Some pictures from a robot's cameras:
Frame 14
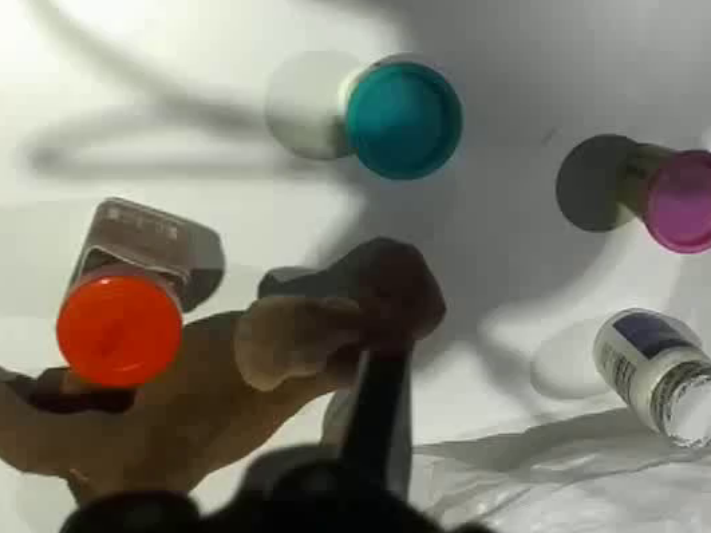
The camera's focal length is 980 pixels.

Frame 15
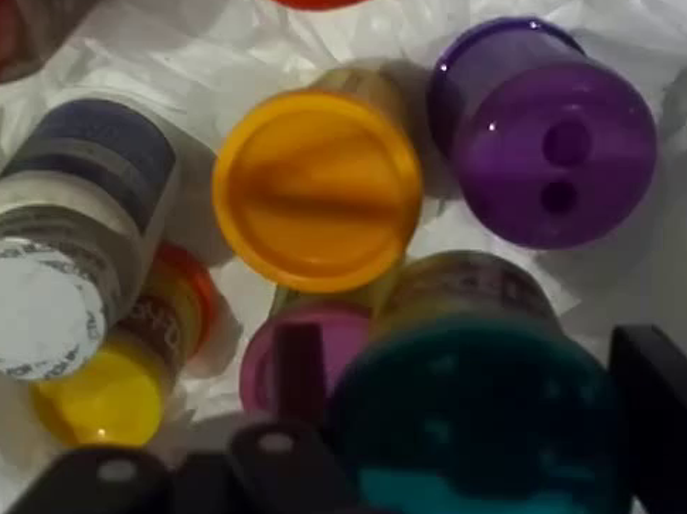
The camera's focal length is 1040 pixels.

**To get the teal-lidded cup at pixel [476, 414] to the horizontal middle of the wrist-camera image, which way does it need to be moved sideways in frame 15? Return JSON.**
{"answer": "left"}

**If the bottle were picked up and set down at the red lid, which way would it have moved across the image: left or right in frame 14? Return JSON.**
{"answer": "left"}

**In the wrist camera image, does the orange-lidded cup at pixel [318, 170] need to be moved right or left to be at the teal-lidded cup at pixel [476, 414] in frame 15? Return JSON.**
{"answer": "right"}

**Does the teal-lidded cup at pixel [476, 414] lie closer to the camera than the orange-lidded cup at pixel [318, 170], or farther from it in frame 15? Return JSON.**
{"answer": "closer"}

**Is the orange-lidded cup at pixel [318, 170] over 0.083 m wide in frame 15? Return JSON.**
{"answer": false}

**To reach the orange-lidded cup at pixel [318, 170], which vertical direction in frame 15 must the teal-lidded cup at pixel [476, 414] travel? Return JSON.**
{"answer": "up"}

